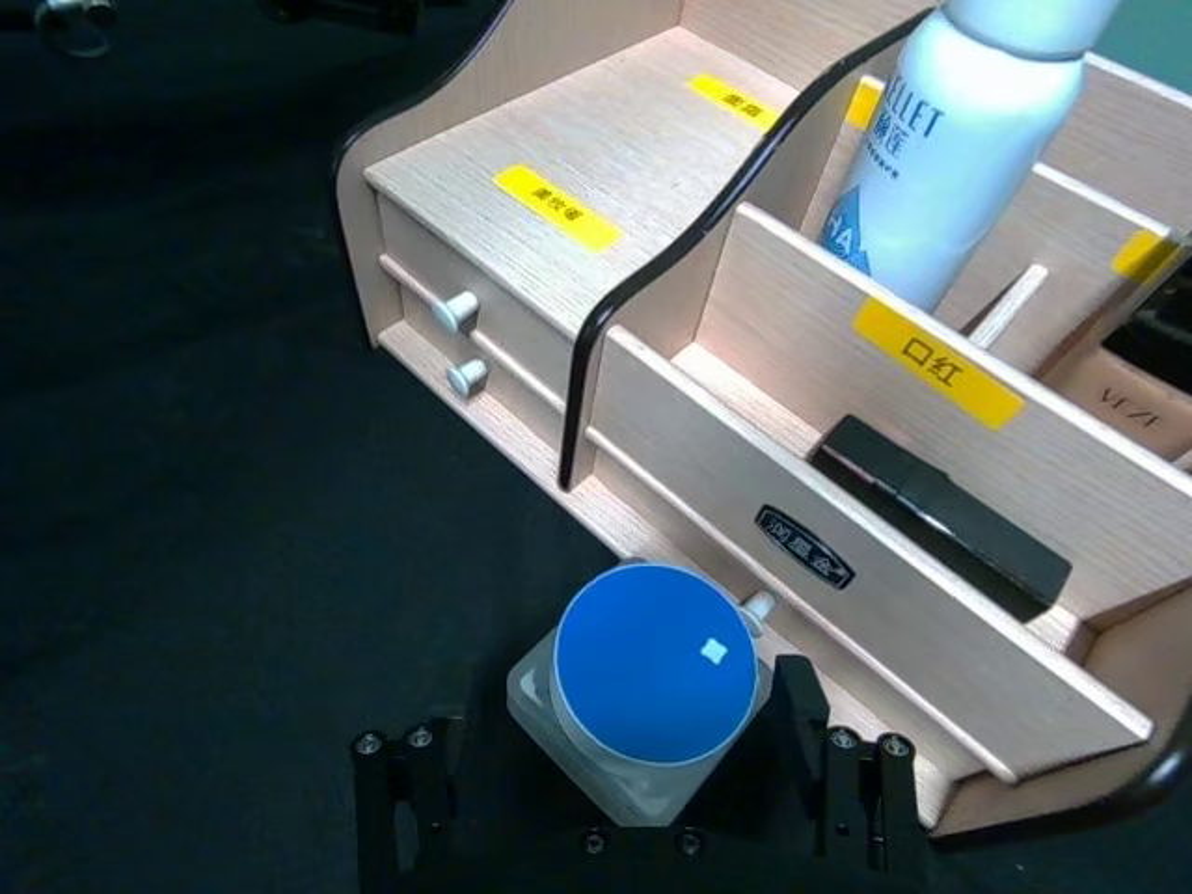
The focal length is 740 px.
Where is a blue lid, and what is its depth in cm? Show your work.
Pixel: (656, 665)
Endpoints: (555, 663), (755, 663)
Apparent span = 755 − 555 = 200 px
Actual span ≈ 5.2 cm
Depth = focal length × actual span / apparent span = 740 × 5.2 / 200 = 19.2 cm
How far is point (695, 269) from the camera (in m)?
0.229
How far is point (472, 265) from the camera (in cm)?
23.8
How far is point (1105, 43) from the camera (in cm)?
35.8
